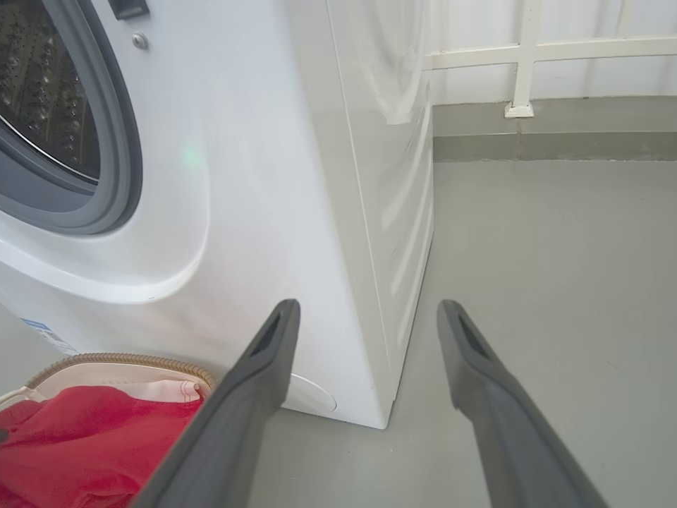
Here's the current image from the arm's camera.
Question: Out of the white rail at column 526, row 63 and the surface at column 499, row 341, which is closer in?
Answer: The surface at column 499, row 341

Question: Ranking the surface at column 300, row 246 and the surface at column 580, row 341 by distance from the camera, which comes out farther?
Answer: The surface at column 580, row 341

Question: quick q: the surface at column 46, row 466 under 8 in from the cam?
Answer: No

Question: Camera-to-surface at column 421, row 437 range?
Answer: Approx. 16 in

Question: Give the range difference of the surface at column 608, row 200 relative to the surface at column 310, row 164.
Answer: Approx. 19 in

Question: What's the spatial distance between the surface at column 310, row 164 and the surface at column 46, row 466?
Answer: Approx. 13 in

